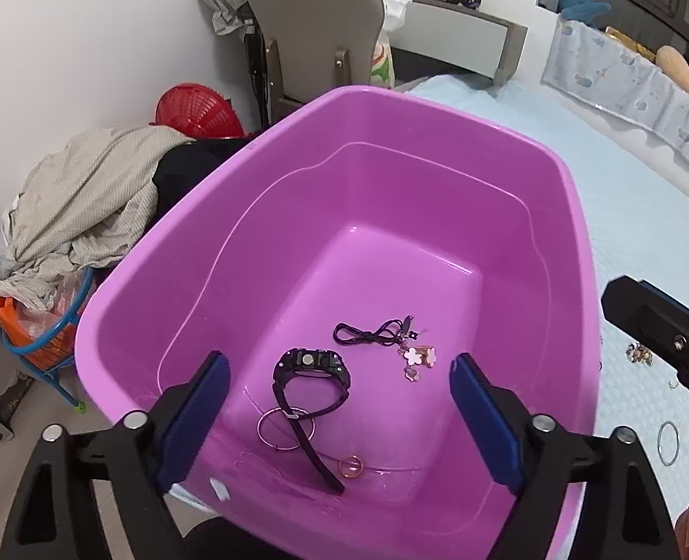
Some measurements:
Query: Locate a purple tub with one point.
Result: (576, 254)
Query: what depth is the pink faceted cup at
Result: I don't see the pink faceted cup anywhere in the frame.
